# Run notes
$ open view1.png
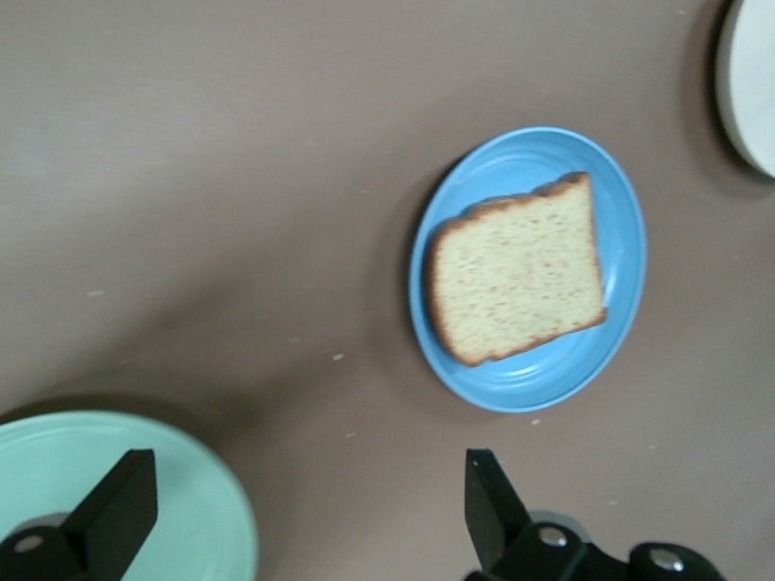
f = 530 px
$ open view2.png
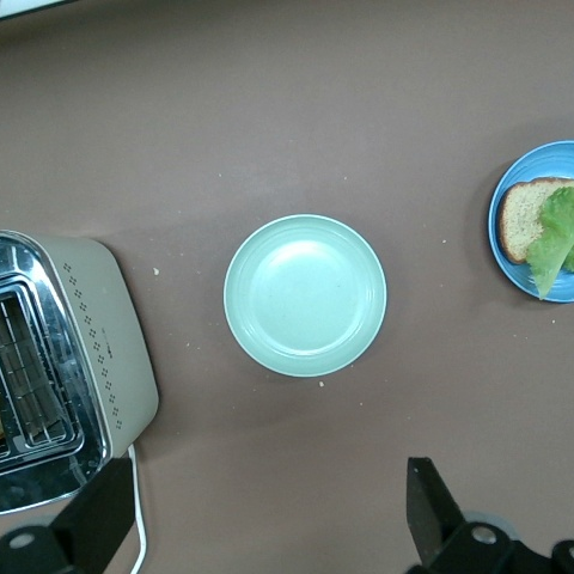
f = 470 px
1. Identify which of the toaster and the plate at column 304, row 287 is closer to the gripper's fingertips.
the toaster
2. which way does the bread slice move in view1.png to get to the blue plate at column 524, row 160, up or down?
up
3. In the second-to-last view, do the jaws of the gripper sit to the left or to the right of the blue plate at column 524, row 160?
left
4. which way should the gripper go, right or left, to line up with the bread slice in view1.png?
right
